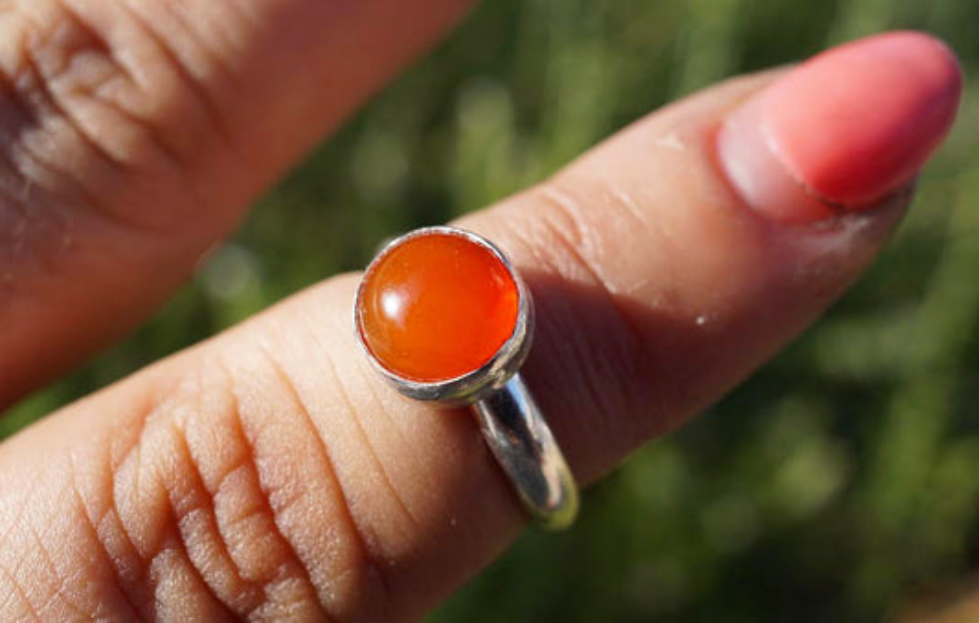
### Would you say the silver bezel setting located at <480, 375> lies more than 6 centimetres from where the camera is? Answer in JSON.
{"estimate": true}

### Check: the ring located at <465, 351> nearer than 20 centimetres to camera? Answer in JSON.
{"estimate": true}

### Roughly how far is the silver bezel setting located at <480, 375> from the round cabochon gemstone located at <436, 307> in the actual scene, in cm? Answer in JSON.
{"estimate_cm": 0.5}

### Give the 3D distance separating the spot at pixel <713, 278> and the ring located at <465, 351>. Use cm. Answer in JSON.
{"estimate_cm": 2.2}

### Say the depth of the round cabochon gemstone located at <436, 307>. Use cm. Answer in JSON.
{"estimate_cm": 9.8}

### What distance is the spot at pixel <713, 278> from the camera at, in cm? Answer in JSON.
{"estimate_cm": 11.1}

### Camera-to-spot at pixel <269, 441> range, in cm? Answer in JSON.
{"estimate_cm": 10.5}

